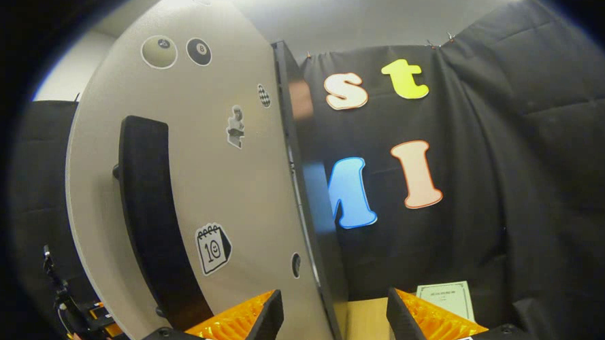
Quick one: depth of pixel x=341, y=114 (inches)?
37.0 in
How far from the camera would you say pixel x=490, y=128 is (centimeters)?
59.3 cm
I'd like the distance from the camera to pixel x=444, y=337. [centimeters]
5.3 cm
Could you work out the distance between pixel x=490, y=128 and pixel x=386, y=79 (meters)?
0.541 m
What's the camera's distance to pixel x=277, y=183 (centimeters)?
33.6 cm
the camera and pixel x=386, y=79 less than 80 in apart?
yes
